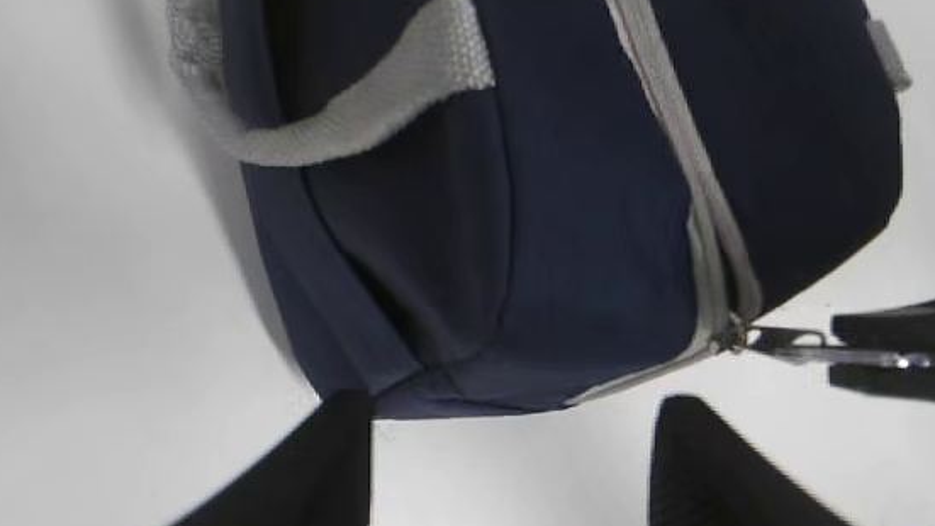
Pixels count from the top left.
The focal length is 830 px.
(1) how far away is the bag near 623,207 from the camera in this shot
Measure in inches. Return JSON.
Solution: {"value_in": 7.4}
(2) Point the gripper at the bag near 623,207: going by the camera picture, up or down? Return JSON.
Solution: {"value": "up"}
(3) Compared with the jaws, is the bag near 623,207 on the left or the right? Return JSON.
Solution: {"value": "right"}
